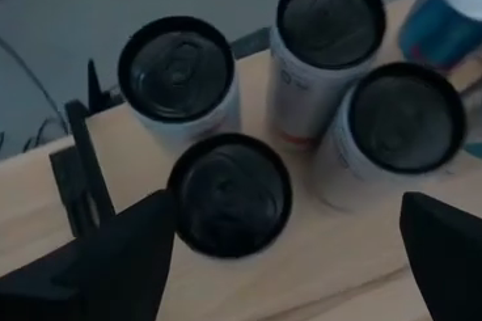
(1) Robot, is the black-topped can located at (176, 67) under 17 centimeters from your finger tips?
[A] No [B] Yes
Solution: B
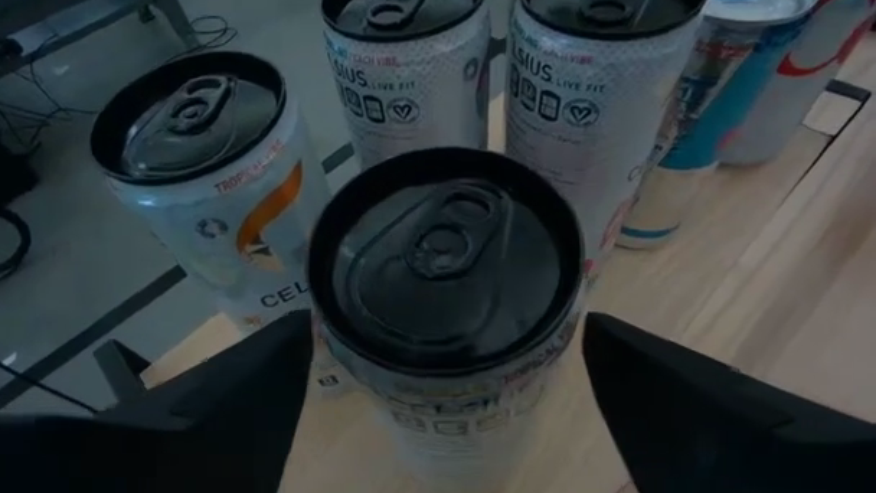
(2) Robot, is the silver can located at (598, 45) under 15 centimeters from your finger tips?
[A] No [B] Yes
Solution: B
